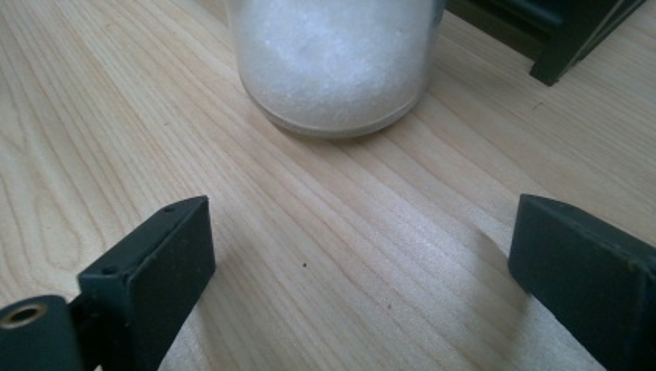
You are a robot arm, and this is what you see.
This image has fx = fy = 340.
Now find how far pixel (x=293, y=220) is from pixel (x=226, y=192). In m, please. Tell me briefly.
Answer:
Estimated: 0.029m.
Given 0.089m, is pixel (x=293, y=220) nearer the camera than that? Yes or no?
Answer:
no
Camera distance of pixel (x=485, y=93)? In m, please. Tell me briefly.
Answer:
Roughly 0.158m from the viewpoint.
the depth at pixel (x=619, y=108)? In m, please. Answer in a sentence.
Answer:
It's 0.152m away.
